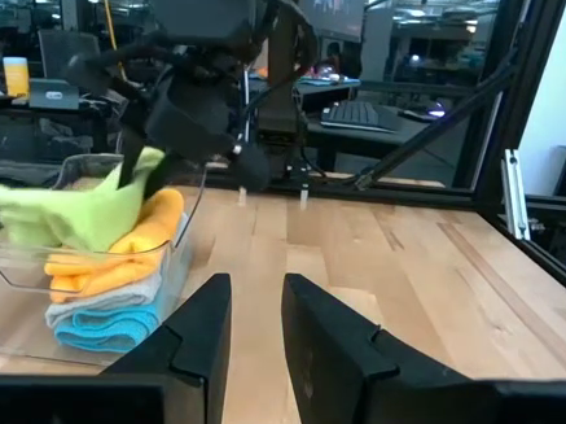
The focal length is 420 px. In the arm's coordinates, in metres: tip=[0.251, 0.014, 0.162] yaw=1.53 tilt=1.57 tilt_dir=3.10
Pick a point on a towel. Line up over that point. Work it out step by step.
Towel: at (25, 205)
Where the gripper would land: below the picture
Error right in the picture ≈ -0.160 m
Error up in the picture ≈ 0.215 m
Picture right, in the arm's axes = (cos(yaw), sin(yaw)) = (cos(1.53), sin(1.53)) = (0.041, 0.999)
Picture up, in the arm's axes = (-sin(yaw), cos(yaw)) = (-0.999, 0.041)
Move = error right × picture right + error up × picture up = -0.160 × (0.041, 0.999) + 0.215 × (-0.999, 0.041) = (-0.221, -0.151) m
Target = tip + move = (0.251, 0.014) + (-0.221, -0.151) = (0.030, -0.137) m
Distance to move = √((-0.221)² + (-0.151)²) = 0.268 m
Lined up to begin with (within 0.02 m)? 0.268 ≥ 0.02, so no
